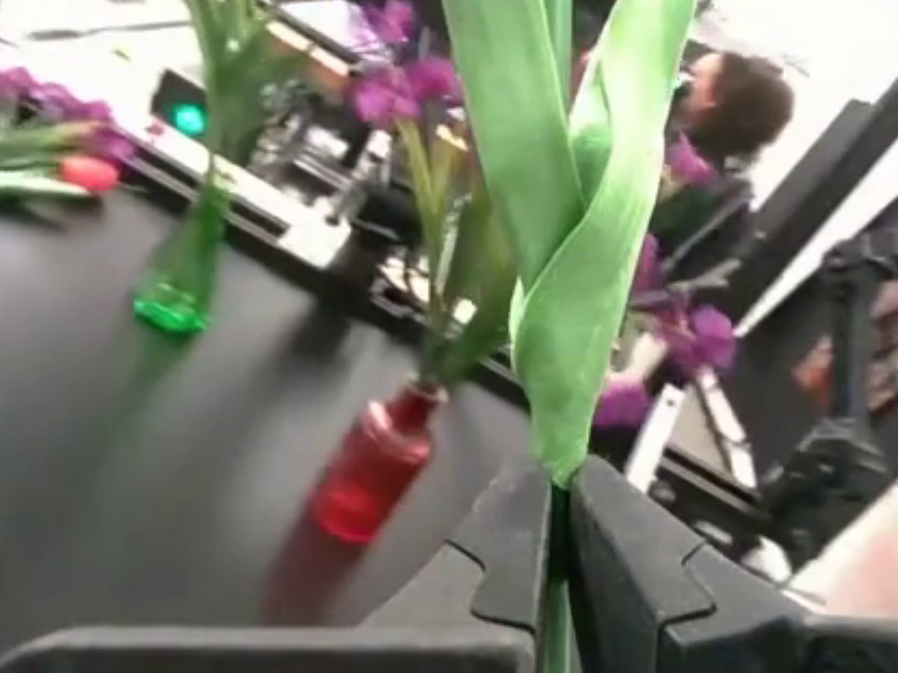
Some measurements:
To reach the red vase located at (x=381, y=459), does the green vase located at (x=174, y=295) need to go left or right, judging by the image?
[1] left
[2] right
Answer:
[2]
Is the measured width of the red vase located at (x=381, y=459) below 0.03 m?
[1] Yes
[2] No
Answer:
[2]
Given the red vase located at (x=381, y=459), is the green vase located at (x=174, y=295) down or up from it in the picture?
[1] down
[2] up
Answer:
[2]
